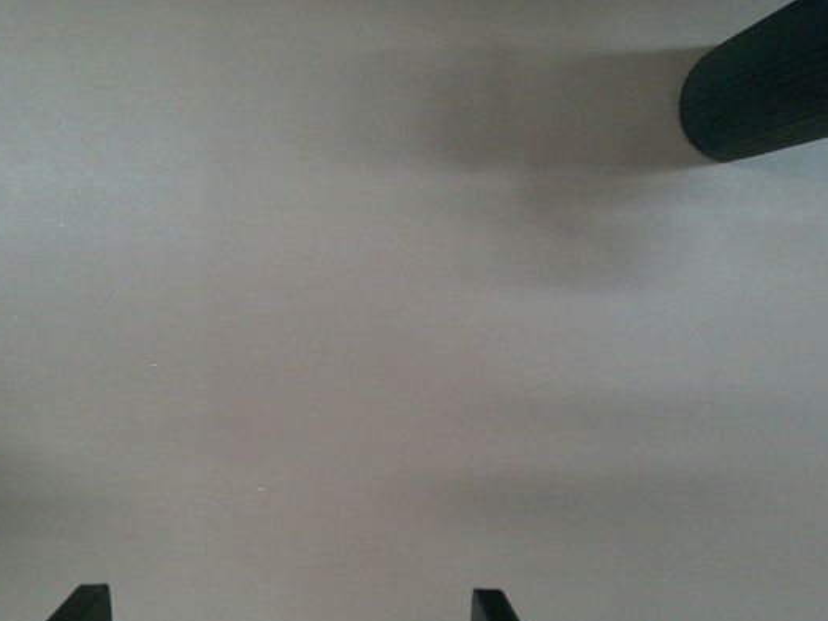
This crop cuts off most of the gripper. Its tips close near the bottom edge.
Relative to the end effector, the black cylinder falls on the right.
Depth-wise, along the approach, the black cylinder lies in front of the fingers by 25.9 centimetres.
